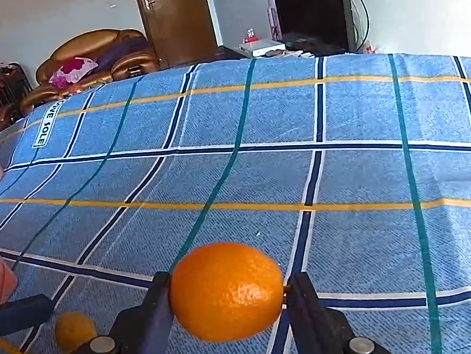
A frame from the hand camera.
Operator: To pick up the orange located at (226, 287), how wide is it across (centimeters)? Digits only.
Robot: 3.8
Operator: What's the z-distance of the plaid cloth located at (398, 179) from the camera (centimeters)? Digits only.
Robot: 23.3
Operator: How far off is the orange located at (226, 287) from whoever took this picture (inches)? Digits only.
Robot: 4.0
